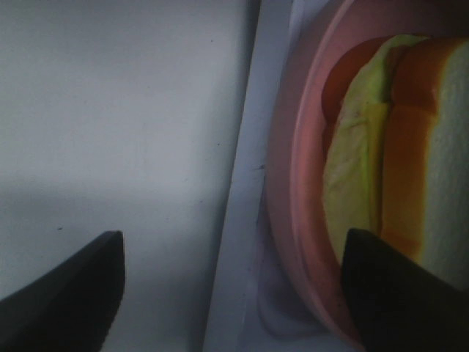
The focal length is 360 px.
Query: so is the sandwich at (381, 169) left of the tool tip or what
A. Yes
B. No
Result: B
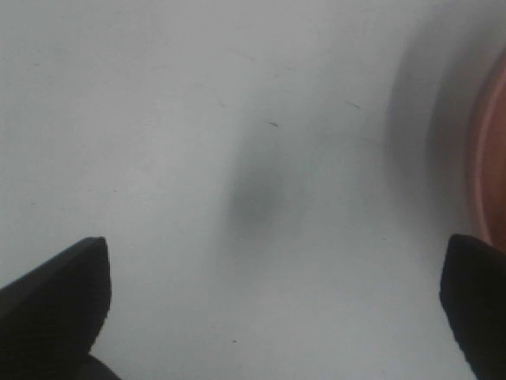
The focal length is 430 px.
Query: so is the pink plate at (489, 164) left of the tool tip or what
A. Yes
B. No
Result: B
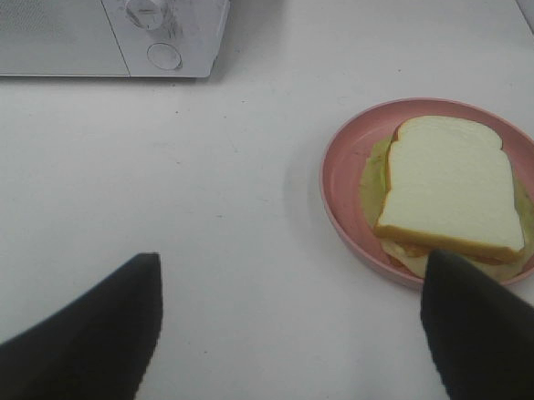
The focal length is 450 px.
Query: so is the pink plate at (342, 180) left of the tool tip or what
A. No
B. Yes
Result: A
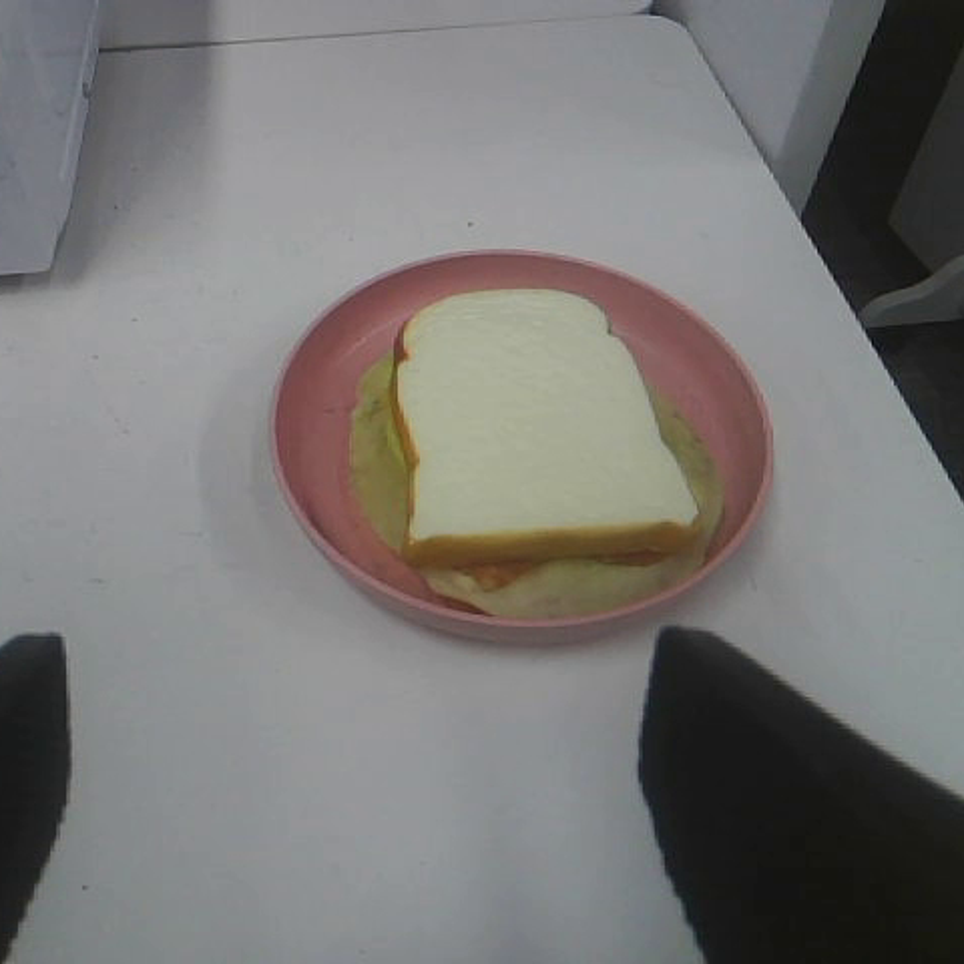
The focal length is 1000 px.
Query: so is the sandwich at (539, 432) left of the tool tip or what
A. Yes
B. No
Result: B
